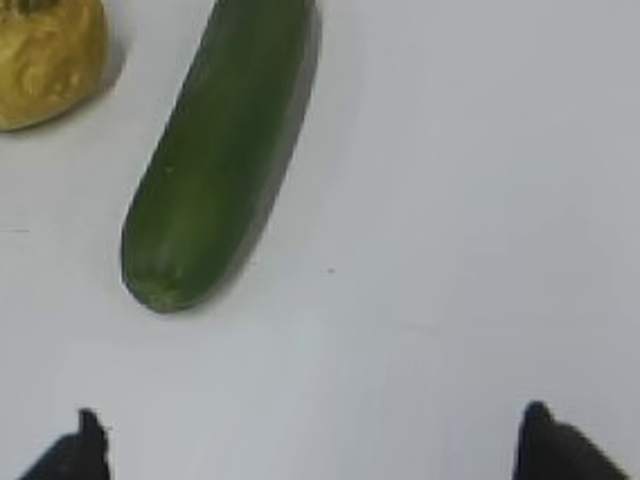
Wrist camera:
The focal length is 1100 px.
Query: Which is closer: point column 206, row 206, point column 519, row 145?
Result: point column 206, row 206
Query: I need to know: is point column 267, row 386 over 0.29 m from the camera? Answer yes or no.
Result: yes
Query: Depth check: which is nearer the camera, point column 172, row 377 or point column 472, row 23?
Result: point column 172, row 377
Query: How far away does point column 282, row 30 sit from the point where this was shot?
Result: 0.432 m
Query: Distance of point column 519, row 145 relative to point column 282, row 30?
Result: 0.104 m
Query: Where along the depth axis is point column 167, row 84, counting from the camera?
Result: 0.459 m
